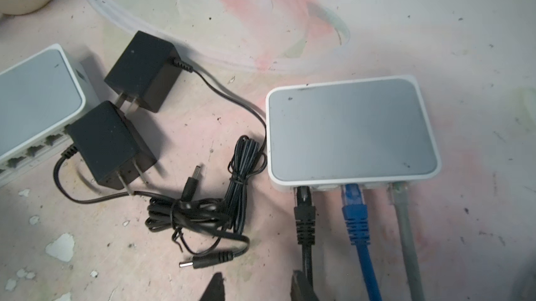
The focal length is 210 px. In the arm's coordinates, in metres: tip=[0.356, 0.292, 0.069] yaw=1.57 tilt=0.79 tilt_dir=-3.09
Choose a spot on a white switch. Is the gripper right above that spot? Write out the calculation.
White switch: pixel (353, 134)
Going straight down, the gripper lands at: (256, 267)
Gap right in the image ≈ 0.066 m
Gap up in the image ≈ 0.079 m
Image right, in the arm's axes = (cos(yaw), sin(yaw)) = (cos(1.57), sin(1.57)) = (0.001, 1.000)
Image up, in the arm's axes = (-sin(yaw), cos(yaw)) = (-1.000, 0.001)
Move = gap right × image right + gap up × image up = 0.066 × (0.001, 1.000) + 0.079 × (-1.000, 0.001) = (-0.079, 0.066) m
Target = tip + move = (0.356, 0.292) + (-0.079, 0.066) = (0.277, 0.358) m
Length of the move = √((-0.079)² + 0.066²) = 0.103 m
Lined up (within 0.02 m)? 0.103 ≥ 0.02, so no
